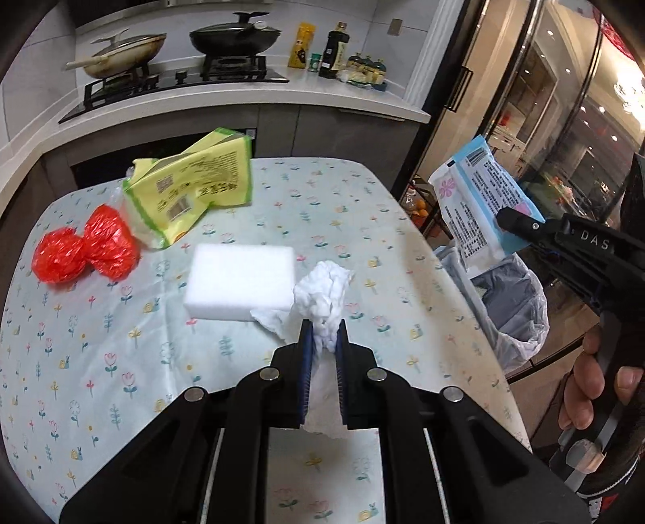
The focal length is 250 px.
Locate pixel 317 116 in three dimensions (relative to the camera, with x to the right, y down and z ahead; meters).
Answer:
(-0.016, -0.441, 0.660)

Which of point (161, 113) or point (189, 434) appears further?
point (161, 113)

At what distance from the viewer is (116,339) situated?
17.0cm

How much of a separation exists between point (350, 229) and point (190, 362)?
0.247 meters

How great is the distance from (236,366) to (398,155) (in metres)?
0.982

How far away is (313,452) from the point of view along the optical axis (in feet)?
0.516

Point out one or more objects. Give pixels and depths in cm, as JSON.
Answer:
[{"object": "crumpled paper towel", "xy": [323, 294], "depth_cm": 13.1}]

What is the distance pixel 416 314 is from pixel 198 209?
283 millimetres

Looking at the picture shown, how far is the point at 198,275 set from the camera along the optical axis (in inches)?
7.89

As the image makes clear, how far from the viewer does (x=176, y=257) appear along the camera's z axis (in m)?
0.244

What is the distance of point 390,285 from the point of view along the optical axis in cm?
28.2

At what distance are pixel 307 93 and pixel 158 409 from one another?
0.736 metres

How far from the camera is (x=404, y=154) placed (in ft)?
3.053

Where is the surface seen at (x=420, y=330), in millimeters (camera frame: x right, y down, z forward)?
(107, 75, 250)

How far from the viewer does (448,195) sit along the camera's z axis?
8.55 inches

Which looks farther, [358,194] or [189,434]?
[358,194]

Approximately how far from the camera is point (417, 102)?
2.619ft

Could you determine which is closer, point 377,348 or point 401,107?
point 377,348
